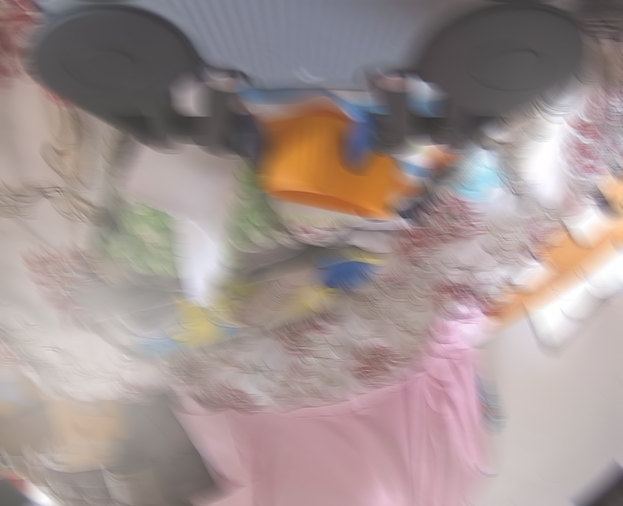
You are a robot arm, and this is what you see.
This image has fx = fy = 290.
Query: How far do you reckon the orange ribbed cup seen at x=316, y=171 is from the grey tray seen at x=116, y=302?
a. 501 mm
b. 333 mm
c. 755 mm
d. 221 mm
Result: d
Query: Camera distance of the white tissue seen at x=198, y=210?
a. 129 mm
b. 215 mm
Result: a
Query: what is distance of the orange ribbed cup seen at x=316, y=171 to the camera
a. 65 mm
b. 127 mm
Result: b
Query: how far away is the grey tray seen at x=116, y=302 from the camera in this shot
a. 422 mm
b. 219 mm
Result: b
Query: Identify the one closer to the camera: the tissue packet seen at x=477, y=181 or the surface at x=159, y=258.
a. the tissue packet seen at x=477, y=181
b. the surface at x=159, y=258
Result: b
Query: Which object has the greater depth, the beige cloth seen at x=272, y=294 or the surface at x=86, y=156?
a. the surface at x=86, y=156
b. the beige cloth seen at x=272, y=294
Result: b
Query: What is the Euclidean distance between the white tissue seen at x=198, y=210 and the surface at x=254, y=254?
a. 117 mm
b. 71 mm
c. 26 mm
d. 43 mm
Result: a
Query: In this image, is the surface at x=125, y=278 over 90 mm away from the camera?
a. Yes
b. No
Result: a
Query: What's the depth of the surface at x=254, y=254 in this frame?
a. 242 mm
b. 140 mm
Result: a
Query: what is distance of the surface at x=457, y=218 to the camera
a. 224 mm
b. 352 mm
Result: b
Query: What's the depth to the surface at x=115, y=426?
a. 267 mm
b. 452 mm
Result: b
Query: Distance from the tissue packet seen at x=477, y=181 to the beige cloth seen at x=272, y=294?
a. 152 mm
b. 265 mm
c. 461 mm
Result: b
